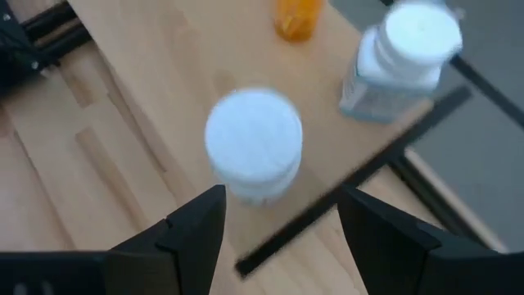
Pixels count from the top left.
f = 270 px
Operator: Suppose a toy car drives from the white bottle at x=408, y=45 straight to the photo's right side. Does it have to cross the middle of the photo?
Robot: No
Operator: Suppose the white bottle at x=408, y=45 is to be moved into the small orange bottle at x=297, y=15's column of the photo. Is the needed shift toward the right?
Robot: No
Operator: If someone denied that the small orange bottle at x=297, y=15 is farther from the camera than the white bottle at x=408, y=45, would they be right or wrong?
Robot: Wrong
